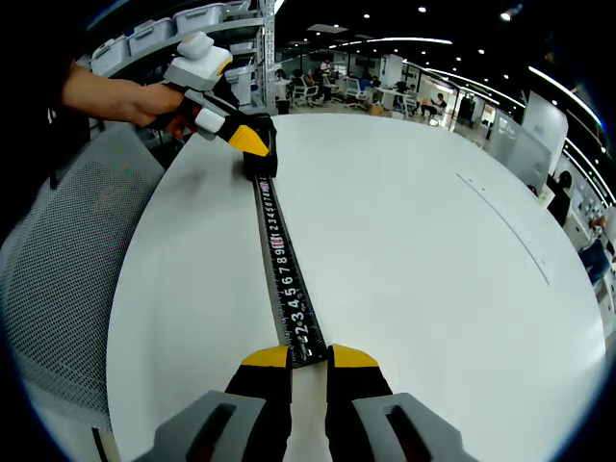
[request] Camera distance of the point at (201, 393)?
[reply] 9.8 cm
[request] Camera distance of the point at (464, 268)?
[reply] 17.1 cm
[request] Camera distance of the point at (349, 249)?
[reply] 18.5 cm
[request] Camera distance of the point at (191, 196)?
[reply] 24.2 cm
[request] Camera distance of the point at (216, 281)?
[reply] 15.9 cm
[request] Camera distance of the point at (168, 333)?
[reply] 12.4 cm
